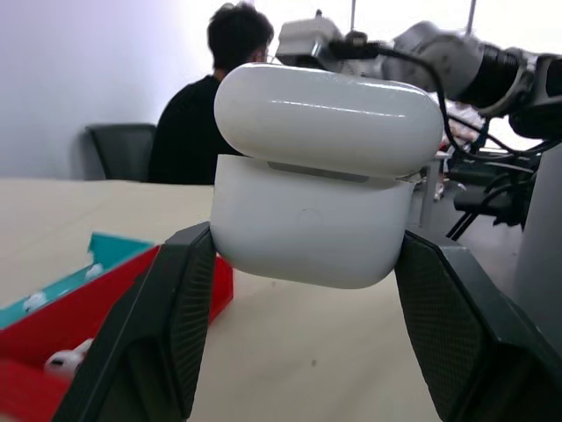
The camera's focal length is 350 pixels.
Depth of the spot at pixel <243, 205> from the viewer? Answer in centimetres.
roughly 8.7 centimetres
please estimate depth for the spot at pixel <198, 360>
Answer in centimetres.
roughly 7.8 centimetres
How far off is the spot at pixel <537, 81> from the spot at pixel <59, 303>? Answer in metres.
roughly 0.439 metres
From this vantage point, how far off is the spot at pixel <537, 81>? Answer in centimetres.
roughly 31.6 centimetres
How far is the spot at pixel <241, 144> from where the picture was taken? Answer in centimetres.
roughly 8.1 centimetres
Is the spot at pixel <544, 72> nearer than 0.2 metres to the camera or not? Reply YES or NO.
NO
